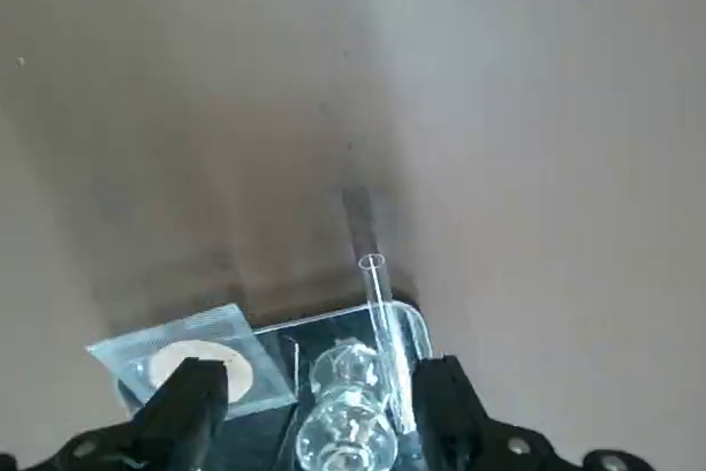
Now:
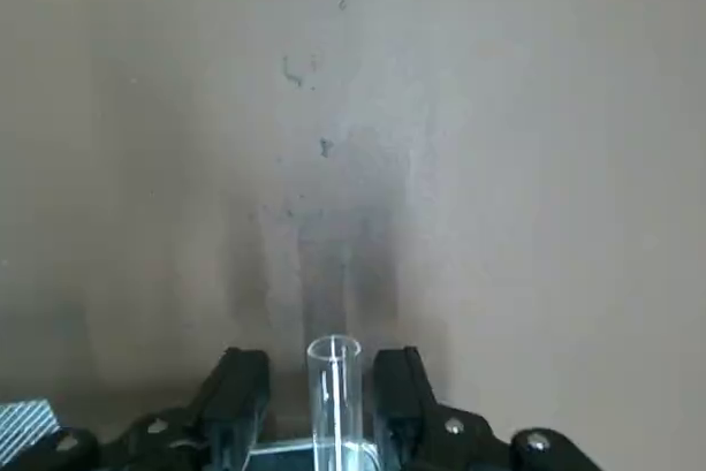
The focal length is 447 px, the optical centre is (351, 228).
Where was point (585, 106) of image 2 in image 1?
[505, 93]
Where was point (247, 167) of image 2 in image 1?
[305, 164]
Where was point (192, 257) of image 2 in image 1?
[284, 218]
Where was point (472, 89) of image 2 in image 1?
[432, 94]
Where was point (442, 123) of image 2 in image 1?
[416, 119]
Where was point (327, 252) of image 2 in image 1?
[359, 205]
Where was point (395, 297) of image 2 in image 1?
[402, 223]
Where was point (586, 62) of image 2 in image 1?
[504, 64]
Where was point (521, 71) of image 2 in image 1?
[462, 77]
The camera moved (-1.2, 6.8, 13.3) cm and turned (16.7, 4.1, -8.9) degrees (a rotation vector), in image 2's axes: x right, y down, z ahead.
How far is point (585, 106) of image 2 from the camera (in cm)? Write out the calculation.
In image 1: (505, 93)
Lens distortion: small
Without the rotation = (505, 93) rotated by (-16.7, -4.1, 8.9) degrees = (473, 249)
Disparity in y = 249 - 106 = 143 px
Pixels from centre = 249 - 228 = 21 px
Depth = (focal length * move down - pixels from centre * move ahead) / disparity = (447 * 6.8 - 21 * 13.3) / 143 = (3039.6 - 279.3) / 143 = 2760.3 / 143 = 19.3 cm
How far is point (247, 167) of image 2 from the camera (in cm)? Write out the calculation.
In image 1: (305, 164)
Lens distortion: small
Without the rotation = (305, 164) rotated by (-16.7, -4.1, 8.9) degrees = (273, 286)
Disparity in y = 286 - 167 = 119 px
Pixels from centre = 286 - 228 = 58 px
Depth = (focal length * move down - pixels from centre * move ahead) / disparity = (447 * 6.8 - 58 * 13.3) / 119 = (3039.6 - 771.4) / 119 = 2268.2 / 119 = 19.1 cm
